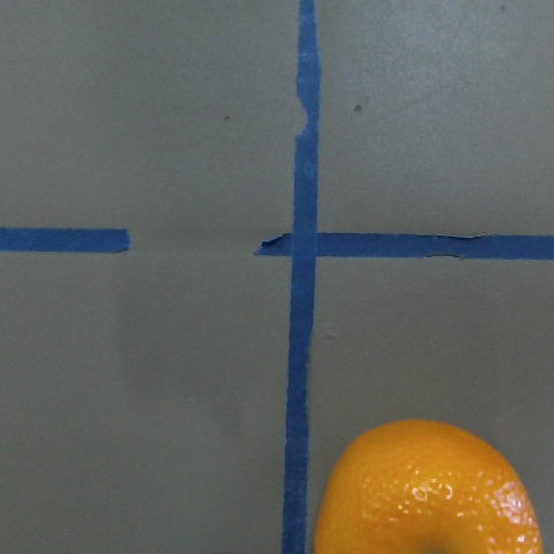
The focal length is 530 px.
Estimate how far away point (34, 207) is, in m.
0.221
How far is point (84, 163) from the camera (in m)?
0.222
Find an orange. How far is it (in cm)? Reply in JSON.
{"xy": [418, 485], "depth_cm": 16.3}
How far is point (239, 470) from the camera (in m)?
0.213
